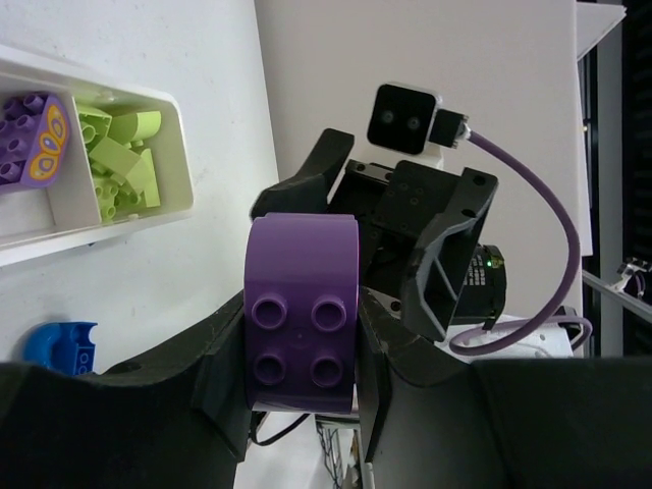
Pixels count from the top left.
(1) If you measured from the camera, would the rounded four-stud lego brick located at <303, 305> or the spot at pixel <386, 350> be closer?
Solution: The spot at pixel <386, 350>.
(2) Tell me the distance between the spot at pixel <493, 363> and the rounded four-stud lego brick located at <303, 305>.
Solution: Around 0.080 m.
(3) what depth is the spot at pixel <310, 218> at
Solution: Around 0.125 m.
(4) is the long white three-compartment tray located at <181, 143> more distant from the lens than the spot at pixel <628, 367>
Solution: Yes.
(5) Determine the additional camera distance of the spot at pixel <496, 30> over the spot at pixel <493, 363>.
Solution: Around 0.640 m.
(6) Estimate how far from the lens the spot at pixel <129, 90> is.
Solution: Around 0.268 m.
